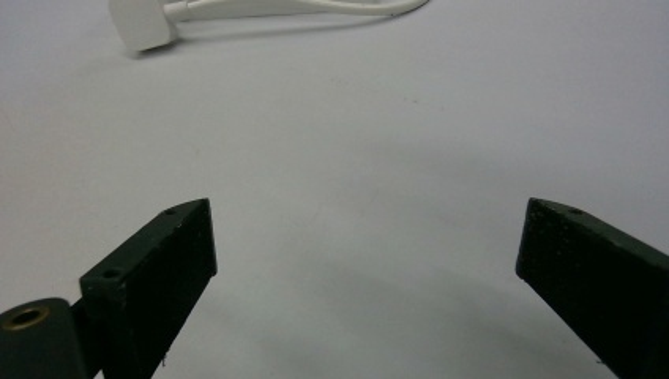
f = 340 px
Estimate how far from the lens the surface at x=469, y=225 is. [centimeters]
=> Roughly 13.3cm.
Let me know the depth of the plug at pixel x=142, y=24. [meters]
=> Close to 0.234m.
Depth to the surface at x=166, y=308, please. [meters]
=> Maybe 0.070m.
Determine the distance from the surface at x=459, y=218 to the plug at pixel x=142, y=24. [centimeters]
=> Just about 24.1cm.
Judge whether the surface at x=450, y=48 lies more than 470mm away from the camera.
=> No
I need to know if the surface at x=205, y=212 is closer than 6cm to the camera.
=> No
